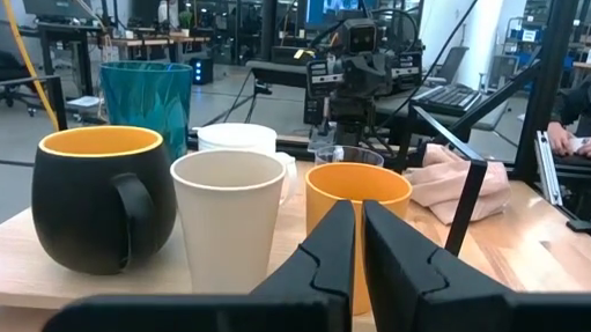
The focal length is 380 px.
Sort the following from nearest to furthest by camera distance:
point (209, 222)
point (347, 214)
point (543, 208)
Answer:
point (347, 214), point (209, 222), point (543, 208)

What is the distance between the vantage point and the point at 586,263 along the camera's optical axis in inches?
17.39

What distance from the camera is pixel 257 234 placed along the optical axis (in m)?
0.27

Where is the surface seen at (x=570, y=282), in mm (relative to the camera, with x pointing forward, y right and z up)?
(402, 312, -133)

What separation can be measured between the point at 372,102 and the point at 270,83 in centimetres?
63.0

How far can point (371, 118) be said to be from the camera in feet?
2.40

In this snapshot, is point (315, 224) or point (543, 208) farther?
point (543, 208)

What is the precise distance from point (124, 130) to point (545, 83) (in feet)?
2.33

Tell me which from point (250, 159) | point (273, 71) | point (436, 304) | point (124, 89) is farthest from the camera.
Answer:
point (273, 71)

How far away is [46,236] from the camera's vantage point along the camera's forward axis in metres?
0.30

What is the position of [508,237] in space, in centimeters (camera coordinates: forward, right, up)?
(49.7, 29.5, -9.9)

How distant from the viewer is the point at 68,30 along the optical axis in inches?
163.21

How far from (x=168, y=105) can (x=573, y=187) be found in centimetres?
76.8

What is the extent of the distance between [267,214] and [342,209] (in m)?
0.18

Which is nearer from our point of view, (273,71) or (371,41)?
(371,41)

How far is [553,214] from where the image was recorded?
575mm

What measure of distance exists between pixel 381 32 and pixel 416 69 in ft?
0.27

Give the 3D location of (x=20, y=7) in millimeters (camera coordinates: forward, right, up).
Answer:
(4274, -3023, 1750)

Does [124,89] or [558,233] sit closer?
[124,89]

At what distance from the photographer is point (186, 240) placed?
28.6cm

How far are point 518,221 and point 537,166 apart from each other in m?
0.22

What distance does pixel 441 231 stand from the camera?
1.651 feet

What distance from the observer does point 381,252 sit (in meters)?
0.08
